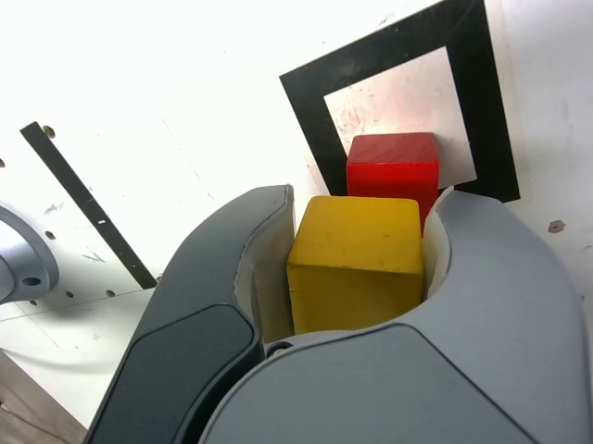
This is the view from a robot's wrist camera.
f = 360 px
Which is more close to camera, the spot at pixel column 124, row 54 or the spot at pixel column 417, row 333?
The spot at pixel column 417, row 333.
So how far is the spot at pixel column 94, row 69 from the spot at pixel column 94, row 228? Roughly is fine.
Approximately 13 cm.
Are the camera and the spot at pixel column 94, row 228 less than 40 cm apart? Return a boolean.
True
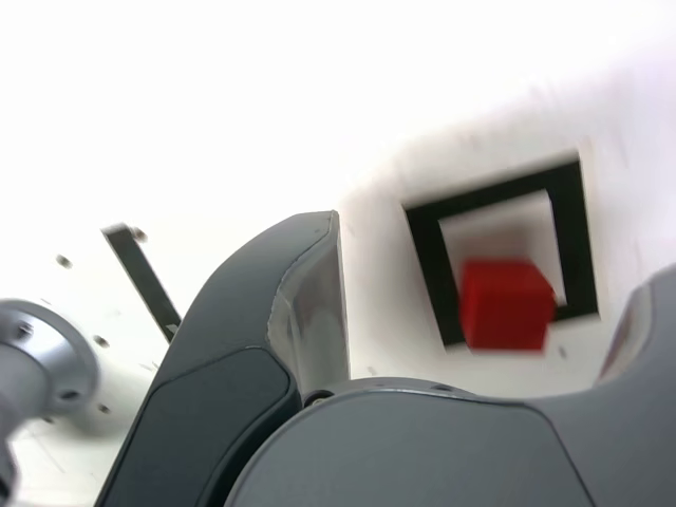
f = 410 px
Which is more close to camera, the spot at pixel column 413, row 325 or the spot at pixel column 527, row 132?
The spot at pixel column 527, row 132.
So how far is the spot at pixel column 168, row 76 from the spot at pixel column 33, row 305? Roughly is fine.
Approximately 20 cm.
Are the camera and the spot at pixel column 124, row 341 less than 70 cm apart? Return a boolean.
True
